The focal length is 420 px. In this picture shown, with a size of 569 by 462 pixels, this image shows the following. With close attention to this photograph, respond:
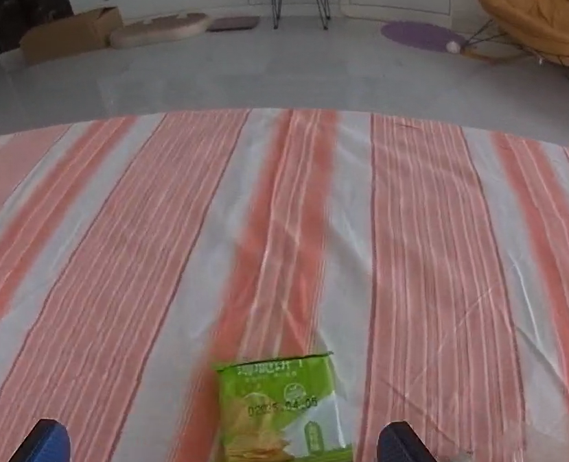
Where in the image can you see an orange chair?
(564, 20)

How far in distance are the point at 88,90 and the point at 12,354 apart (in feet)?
6.435

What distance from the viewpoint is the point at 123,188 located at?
302mm

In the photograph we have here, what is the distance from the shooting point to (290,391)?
0.170m

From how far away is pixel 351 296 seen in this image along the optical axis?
0.222 m

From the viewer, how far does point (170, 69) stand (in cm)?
185.3

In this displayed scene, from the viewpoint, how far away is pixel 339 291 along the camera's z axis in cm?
22.4

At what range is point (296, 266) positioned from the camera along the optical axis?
0.781ft

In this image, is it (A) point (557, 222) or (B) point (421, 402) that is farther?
(A) point (557, 222)

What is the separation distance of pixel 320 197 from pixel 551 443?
0.667 feet

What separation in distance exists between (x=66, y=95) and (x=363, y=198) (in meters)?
2.023

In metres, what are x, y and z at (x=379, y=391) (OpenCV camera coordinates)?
(0.046, 0.072, 0.182)

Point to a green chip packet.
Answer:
(283, 417)

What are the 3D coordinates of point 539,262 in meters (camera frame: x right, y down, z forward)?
(0.165, 0.013, 0.237)

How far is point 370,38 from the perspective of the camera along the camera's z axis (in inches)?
79.00

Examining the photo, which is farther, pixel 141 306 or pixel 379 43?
pixel 379 43

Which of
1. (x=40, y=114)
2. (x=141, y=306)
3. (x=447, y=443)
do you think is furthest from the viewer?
(x=40, y=114)

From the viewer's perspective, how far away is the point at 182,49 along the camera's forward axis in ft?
6.701

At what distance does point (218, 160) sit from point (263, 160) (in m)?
0.034
